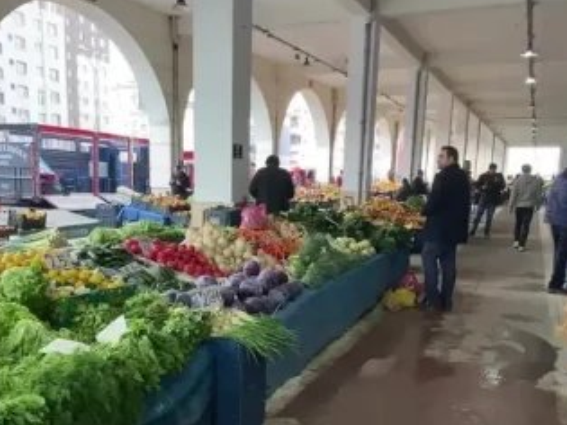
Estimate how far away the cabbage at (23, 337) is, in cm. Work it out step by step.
Opposite edges: (2, 338), (54, 338)
True span ~ 25.2 cm
Span in pixels = 54 - 2 = 52 px
Focal length ~ 670 px
Depth = focal length * true span / span in pixels = 670 * 25.2 / 52 = 324.7 cm
